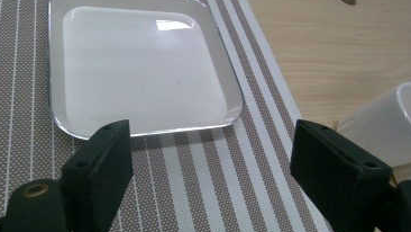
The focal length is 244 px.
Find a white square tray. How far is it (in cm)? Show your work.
Location: (141, 64)
Endpoints: (50, 63), (227, 56)
Apparent span = √((227 - 50)² + (63 - 56)²) = 177 px
Physical span ≈ 15.3 cm
Distance from the camera = focal length · physical span / apparent span = 244 · 15.3 / 177 = 21.1 cm
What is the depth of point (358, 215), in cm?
7.0
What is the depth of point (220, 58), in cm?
23.6
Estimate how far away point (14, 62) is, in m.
0.186
